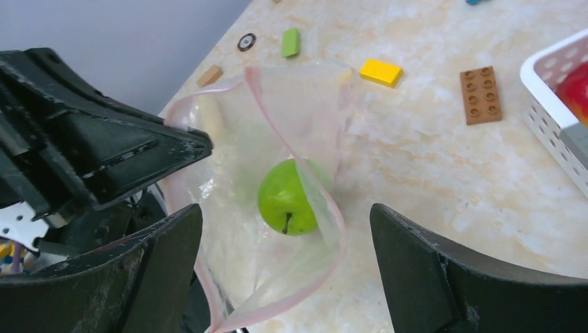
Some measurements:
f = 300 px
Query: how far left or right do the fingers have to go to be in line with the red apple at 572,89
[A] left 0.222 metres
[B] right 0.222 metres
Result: [B]
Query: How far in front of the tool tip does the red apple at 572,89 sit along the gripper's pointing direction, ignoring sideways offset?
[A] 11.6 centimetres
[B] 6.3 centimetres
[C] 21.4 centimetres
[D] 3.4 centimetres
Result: [A]
